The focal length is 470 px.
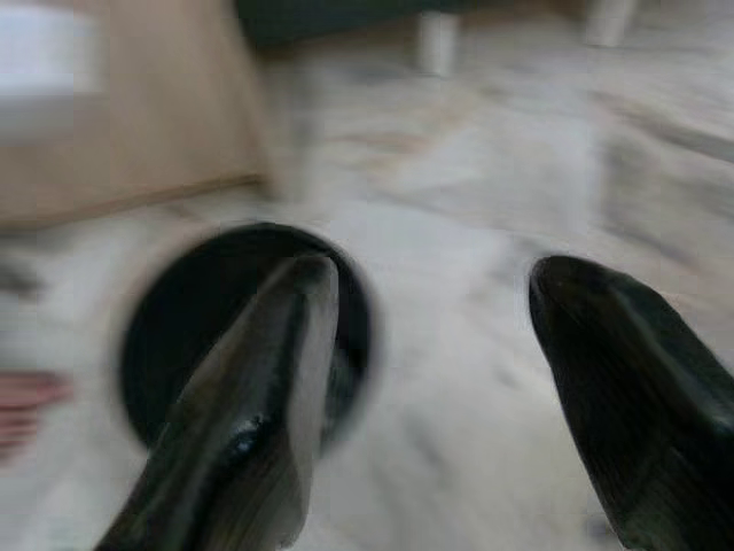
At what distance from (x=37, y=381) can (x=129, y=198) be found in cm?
34.7

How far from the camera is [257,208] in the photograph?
2.890 feet

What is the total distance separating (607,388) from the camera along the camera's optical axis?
0.070 meters

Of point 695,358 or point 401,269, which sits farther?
point 401,269

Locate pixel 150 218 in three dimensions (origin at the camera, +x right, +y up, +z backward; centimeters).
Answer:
(-40.6, 9.6, -88.9)

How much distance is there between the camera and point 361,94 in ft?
3.153

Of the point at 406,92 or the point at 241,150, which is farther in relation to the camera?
the point at 406,92

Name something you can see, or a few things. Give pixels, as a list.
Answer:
- bin (182,334)

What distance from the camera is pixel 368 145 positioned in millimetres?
911

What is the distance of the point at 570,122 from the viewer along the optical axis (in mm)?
899

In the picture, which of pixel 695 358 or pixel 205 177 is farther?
pixel 205 177

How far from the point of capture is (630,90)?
3.003 ft

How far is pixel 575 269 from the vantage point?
3.32 inches

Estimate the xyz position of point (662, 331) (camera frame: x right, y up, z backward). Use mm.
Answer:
(42, -9, -65)

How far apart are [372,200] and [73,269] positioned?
0.567m

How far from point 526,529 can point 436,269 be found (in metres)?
0.416

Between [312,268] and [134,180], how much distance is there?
833 mm

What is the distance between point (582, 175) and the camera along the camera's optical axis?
2.826 ft
